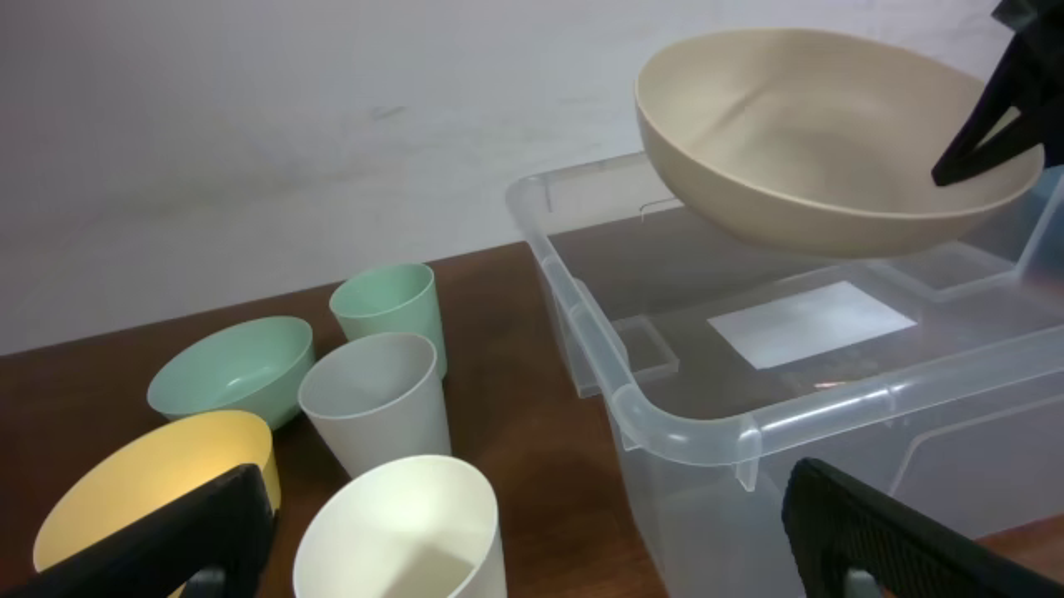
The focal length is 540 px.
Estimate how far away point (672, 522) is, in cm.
19.8
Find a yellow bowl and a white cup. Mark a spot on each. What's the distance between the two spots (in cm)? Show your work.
Yellow bowl: at (197, 447), depth ≈ 34.0 cm
White cup: at (371, 389), depth ≈ 33.2 cm
Offset in the image plane ≈ 12.0 cm
Depth offset = 34.0 - 33.2 = 0.8 cm
Distance = sqrt(offset in the image plane^2 + depth offset^2) = sqrt(12.0^2 + 0.8^2) = 12.0 cm
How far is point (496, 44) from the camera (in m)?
0.54
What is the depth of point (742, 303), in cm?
43.9
